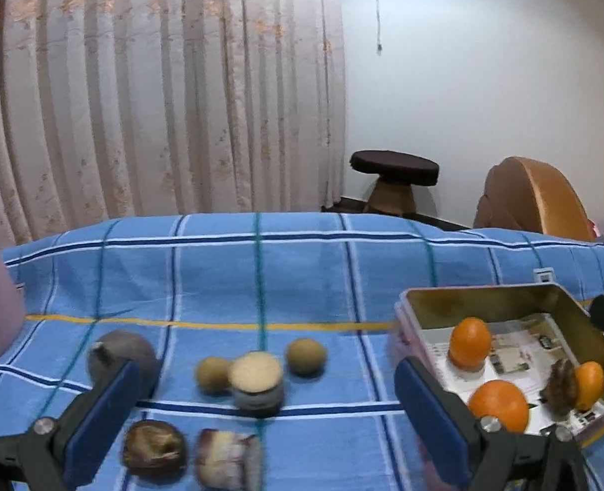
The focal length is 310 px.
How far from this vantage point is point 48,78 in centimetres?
57.0

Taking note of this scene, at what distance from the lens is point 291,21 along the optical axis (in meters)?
1.502

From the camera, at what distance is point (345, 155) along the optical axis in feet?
8.059

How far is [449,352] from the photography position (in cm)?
20.4

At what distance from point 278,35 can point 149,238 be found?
1642mm

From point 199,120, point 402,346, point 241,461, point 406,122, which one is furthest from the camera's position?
point 406,122

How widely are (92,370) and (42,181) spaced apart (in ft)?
2.638

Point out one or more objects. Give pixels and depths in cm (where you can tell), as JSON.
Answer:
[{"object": "dark stool", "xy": [395, 179], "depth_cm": 188.9}, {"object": "blue checked cloth", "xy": [276, 260], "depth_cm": 26.1}, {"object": "dark wrinkled fruit", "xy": [154, 451], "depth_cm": 12.0}, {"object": "grey-purple round fruit", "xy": [121, 355]}]

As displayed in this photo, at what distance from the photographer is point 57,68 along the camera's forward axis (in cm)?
56.9

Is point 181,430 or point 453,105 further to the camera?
point 453,105

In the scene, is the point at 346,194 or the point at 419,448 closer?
the point at 419,448

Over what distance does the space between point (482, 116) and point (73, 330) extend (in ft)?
8.395

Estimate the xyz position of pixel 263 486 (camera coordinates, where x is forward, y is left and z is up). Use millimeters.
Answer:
(125, 17, -128)

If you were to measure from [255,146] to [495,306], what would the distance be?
1404 millimetres

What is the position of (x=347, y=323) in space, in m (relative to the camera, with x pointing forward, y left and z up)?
(0.246, -0.038, -0.064)

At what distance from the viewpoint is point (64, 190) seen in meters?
0.717

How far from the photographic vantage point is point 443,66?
185.9 cm

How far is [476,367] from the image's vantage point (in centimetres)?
19.9
